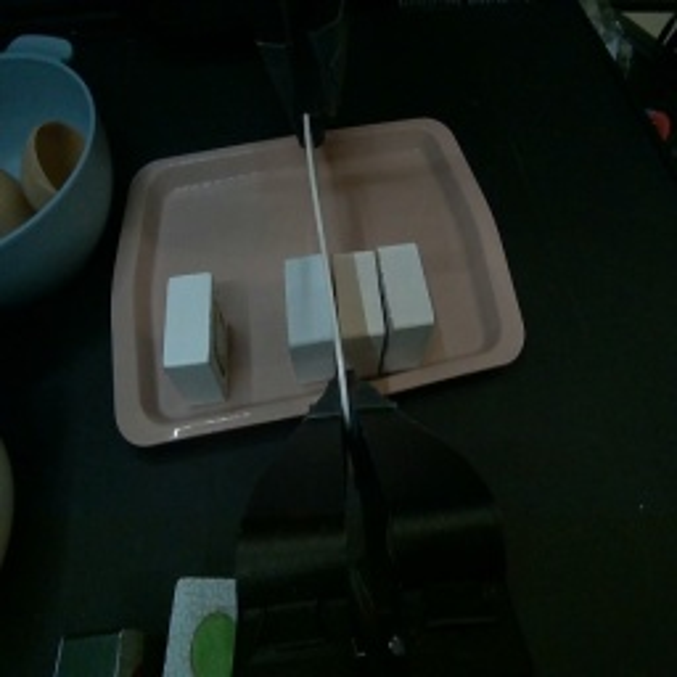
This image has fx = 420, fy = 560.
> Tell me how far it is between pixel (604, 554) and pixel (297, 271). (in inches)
6.9
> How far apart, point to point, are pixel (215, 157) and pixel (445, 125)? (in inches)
6.0
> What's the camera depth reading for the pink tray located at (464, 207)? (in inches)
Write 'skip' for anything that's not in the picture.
10.0
